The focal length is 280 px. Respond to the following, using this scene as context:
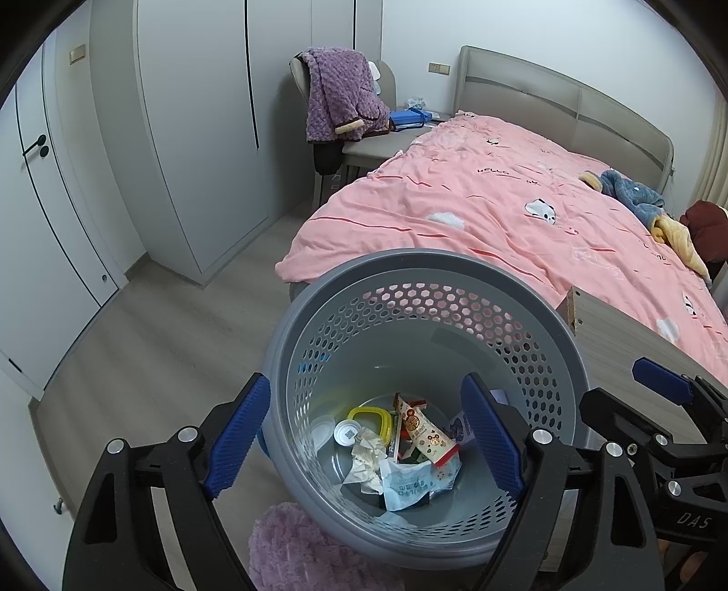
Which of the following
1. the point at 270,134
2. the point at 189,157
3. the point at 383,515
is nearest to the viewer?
the point at 383,515

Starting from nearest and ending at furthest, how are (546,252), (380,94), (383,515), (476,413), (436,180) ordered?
(476,413) → (383,515) → (546,252) → (436,180) → (380,94)

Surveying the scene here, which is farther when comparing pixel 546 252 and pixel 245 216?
pixel 245 216

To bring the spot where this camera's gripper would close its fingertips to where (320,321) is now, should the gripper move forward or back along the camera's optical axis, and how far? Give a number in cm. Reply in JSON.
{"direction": "forward", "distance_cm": 10.4}

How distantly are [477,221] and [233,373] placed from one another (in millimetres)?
862

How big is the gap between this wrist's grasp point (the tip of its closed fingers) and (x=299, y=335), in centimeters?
9.4

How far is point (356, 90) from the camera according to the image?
0.905m

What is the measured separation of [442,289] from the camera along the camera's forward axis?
284 mm

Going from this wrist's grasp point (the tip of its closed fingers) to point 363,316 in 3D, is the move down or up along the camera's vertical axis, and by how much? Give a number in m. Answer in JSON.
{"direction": "up", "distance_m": 0.029}

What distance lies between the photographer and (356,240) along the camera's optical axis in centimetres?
51.0

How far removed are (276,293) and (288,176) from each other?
720 mm

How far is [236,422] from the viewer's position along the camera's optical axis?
8.1 cm

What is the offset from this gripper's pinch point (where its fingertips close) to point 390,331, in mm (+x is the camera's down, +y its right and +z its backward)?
(-11, 29, -192)

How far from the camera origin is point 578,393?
177 millimetres

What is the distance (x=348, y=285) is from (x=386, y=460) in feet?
0.708

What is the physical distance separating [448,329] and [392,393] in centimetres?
15.3

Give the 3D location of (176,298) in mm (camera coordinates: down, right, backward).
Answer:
(-60, -873, -1082)

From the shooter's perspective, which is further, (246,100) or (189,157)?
(246,100)

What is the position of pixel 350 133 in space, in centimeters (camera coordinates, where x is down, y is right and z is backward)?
(-75.8, -6.5, -102.3)

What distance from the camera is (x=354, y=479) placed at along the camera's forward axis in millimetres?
297

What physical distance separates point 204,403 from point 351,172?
3.792 ft

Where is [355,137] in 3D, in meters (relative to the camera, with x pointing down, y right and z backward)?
(-0.754, -0.045, -1.054)

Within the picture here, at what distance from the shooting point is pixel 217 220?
106.7 cm

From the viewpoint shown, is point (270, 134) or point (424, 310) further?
point (270, 134)

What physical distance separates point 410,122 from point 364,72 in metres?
0.470

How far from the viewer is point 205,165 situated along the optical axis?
871 millimetres

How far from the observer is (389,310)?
0.299 m
